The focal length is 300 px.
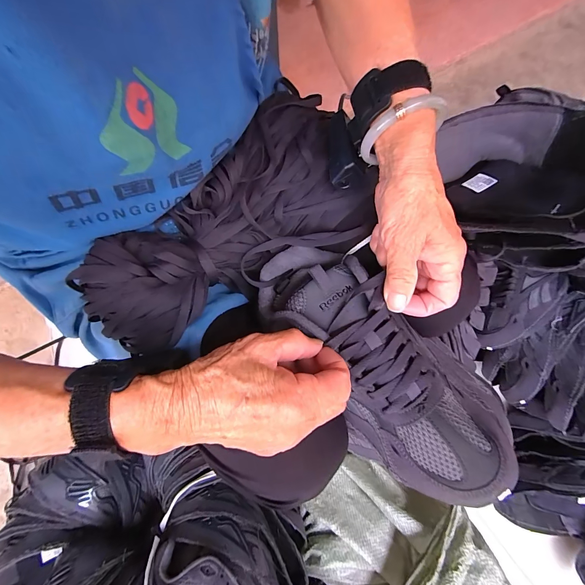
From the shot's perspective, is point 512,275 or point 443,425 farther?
point 512,275

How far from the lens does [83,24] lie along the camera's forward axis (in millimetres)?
152

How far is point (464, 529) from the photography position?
0.463 metres

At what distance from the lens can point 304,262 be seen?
0.308 metres

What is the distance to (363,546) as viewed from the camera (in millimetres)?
470

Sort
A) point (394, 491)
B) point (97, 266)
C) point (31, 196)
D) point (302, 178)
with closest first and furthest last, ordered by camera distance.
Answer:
point (31, 196) → point (97, 266) → point (302, 178) → point (394, 491)

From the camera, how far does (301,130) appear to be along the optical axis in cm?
30.1

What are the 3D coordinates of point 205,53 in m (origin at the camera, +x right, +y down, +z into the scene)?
(-0.063, -0.174, 0.222)

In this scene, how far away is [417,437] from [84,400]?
0.715 feet

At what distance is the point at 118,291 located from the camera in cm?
24.3

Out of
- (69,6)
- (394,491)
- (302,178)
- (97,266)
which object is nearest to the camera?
(69,6)

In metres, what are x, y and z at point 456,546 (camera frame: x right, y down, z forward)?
(0.242, 0.374, 0.449)

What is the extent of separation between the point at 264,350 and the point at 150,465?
46.4 cm

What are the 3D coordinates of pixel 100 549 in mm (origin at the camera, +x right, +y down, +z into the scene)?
(-284, 381, 452)

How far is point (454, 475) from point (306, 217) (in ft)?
0.801

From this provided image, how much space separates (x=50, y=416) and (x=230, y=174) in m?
0.216

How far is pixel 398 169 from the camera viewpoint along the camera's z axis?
0.700 ft

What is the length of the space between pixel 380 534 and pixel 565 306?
506 mm

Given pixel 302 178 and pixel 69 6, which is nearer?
pixel 69 6

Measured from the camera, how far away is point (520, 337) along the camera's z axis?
57.0cm

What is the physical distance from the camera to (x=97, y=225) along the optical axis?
0.813ft

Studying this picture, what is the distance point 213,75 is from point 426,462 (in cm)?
33.1

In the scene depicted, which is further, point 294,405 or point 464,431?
point 464,431
